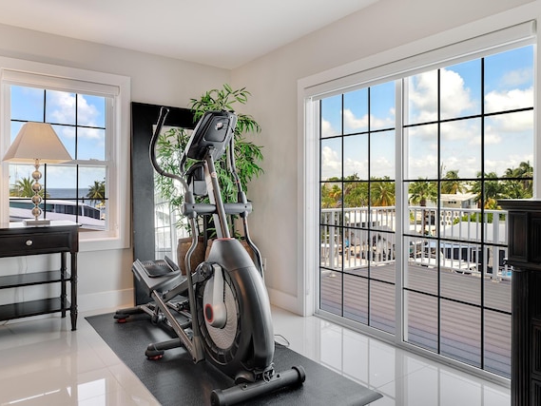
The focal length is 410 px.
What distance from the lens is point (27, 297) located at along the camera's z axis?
360 centimetres

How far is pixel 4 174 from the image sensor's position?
11.4 feet

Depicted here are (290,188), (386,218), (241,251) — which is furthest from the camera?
(290,188)

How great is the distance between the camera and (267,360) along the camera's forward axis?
224 centimetres

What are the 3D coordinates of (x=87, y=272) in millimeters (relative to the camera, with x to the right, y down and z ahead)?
(-1766, 672, 3903)

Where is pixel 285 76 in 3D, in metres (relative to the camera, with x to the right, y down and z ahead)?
(0.15, -1.24, 3.99)

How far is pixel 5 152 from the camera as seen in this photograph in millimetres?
3505

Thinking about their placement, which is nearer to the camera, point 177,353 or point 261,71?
point 177,353

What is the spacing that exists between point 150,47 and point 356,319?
10.7 ft

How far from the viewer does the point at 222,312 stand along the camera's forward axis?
2403 millimetres

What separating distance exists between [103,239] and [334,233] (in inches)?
88.3

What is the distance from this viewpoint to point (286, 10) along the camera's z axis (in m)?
3.24

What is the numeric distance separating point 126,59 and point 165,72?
1.36 feet

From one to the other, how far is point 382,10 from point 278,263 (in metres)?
2.44

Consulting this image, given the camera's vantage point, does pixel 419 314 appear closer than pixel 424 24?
No

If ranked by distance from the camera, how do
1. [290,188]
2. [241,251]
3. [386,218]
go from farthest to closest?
[290,188]
[386,218]
[241,251]

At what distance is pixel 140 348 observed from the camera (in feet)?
9.64

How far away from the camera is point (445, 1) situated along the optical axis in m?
2.64

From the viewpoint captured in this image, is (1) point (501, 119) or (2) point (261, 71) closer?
(1) point (501, 119)

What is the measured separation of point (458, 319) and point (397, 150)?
1.52 m

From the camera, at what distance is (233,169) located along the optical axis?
281 cm

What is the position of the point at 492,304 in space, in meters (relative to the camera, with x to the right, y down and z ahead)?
(1.56, 0.71, 2.89)

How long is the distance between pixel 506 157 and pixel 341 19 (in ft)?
5.60
